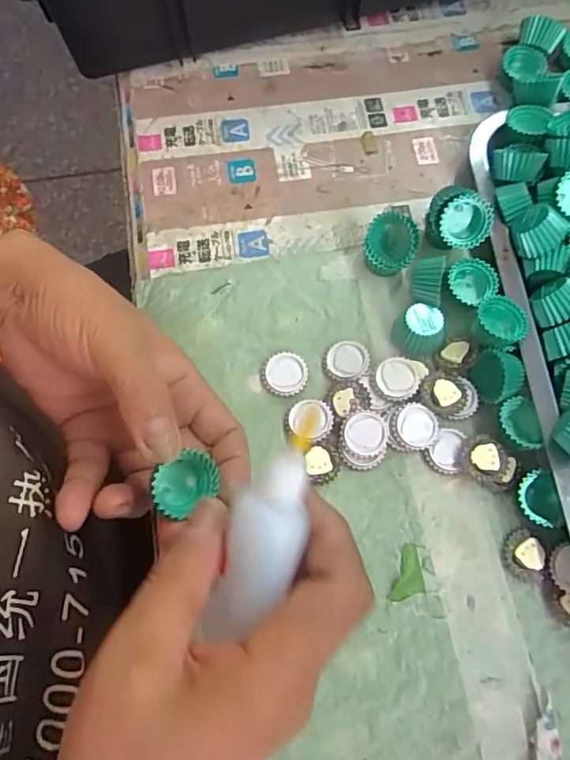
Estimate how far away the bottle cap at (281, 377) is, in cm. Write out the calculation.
Edges: (260, 374), (308, 374)
True size ≈ 3.0 cm
Size in pixels = 308 − 260 = 48 px
Focal length ≈ 550 px
Distance from the camera = focal length × true size / size in pixels = 550 × 3.0 / 48 = 34.4 cm
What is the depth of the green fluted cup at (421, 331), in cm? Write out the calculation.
Edges: (417, 303), (417, 359)
True size ≈ 3.5 cm
Size in pixels = 359 − 303 = 56 px
Distance from the camera = focal length × true size / size in pixels = 550 × 3.5 / 56 = 34.4 cm
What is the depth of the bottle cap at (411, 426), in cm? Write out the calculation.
Edges: (389, 426), (438, 426)
True size ≈ 2.9 cm
Size in pixels = 438 − 389 = 49 px
Distance from the camera = focal length × true size / size in pixels = 550 × 2.9 / 49 = 32.6 cm
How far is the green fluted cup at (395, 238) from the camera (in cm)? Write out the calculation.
Edges: (391, 209), (391, 276)
True size ≈ 4.3 cm
Size in pixels = 276 − 209 = 67 px
Distance from the camera = focal length × true size / size in pixels = 550 × 4.3 / 67 = 35.3 cm
